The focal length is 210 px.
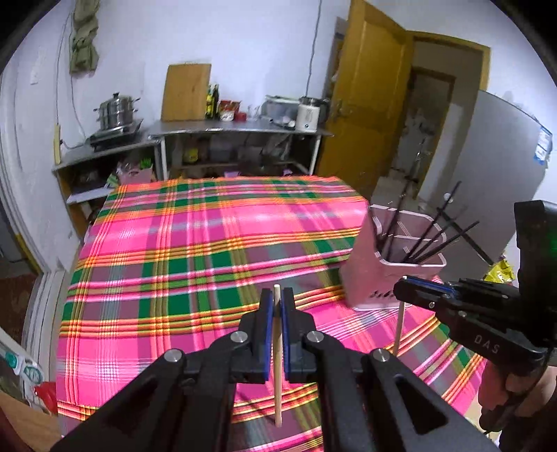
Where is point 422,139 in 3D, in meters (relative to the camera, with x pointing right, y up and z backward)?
(2.707, 1.829, -2.929)

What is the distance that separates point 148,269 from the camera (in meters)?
0.316

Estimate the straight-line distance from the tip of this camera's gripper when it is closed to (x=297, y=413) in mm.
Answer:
184

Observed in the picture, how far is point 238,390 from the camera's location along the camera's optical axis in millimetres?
206

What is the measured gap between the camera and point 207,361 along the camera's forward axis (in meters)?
0.064

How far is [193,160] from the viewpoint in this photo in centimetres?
138.8

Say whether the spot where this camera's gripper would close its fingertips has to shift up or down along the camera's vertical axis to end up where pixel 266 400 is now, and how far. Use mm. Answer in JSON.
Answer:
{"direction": "down", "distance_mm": 157}

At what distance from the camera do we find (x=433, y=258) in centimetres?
29.9

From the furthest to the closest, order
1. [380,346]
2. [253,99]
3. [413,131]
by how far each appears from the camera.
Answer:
[413,131], [253,99], [380,346]

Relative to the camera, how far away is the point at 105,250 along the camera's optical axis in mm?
324

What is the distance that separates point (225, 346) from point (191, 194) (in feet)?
1.668

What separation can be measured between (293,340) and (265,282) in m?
0.264

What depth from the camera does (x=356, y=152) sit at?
64.43 inches

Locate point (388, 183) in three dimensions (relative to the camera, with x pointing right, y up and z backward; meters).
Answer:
(1.720, 0.849, -2.862)

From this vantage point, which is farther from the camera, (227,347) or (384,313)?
(384,313)

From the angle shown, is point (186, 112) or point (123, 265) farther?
point (186, 112)

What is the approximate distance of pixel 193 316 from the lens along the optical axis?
272mm

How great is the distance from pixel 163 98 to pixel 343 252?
1.517 meters

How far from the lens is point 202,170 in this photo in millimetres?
1510

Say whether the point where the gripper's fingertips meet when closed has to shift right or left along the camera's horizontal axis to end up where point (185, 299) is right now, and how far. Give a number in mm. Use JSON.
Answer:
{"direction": "left", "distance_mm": 133}

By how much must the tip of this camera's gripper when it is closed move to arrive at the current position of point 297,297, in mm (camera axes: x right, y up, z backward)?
(36, -56, -195)

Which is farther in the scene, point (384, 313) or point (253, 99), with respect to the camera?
point (253, 99)

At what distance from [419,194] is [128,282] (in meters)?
3.342

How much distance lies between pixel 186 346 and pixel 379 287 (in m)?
0.285

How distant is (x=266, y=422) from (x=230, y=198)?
0.475m

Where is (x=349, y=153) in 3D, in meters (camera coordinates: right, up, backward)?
(0.623, 0.720, -1.616)

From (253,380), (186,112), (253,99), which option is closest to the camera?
(253,380)
